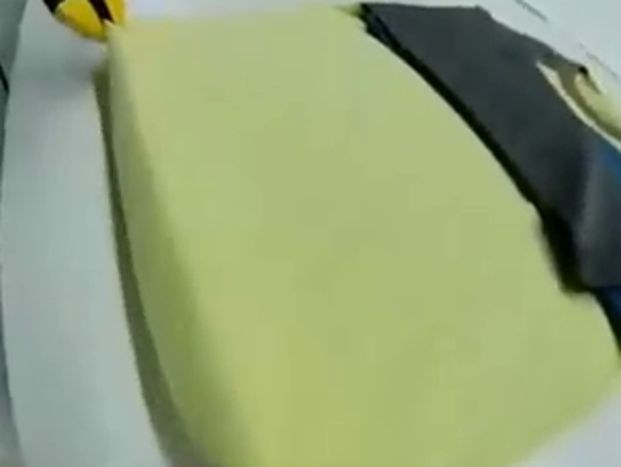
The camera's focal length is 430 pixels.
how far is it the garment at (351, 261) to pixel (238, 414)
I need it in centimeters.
8.1 centimeters

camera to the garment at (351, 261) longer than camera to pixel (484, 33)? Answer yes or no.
No

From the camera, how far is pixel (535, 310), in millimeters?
182 millimeters

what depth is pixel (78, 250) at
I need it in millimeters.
191 millimeters

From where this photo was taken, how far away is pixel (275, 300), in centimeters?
16.8 centimeters

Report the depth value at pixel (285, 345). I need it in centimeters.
15.6 centimeters

